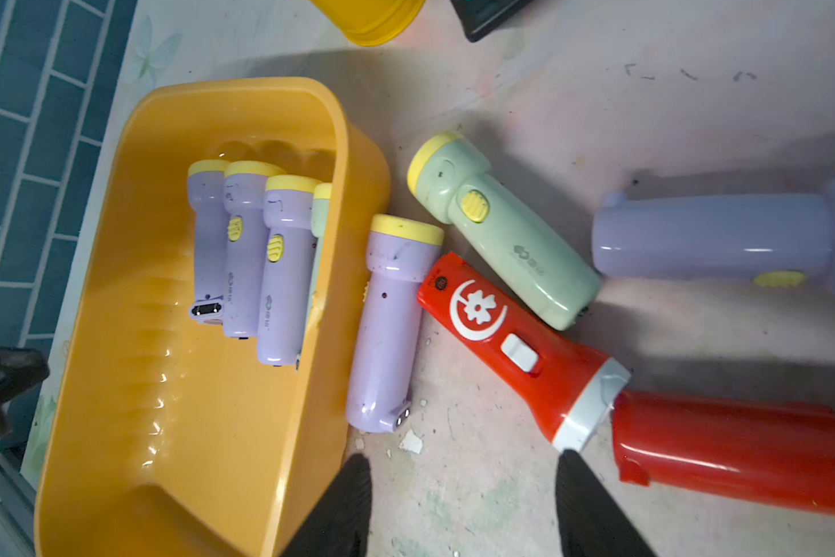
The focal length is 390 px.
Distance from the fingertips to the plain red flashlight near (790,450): 5.6 inches.
